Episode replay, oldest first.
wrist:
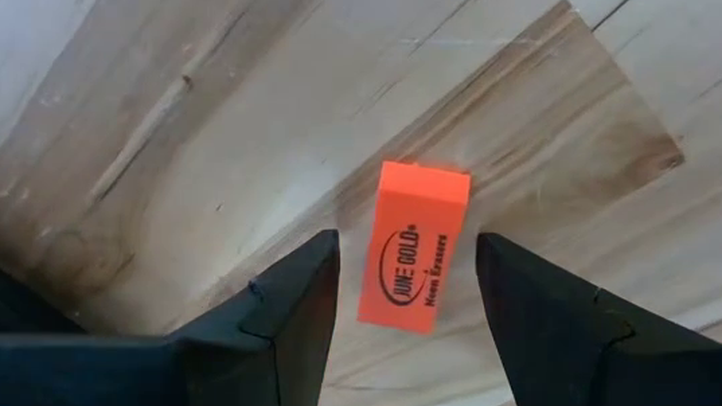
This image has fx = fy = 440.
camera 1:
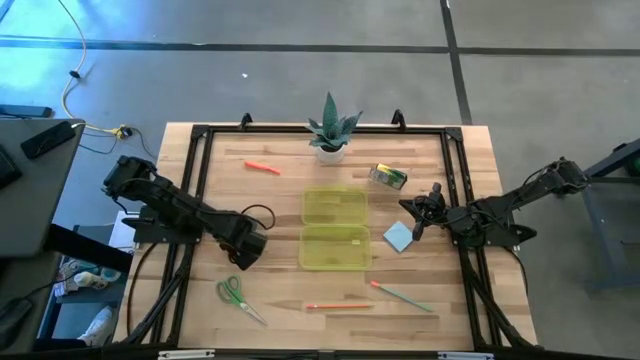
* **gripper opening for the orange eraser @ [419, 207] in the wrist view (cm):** 2
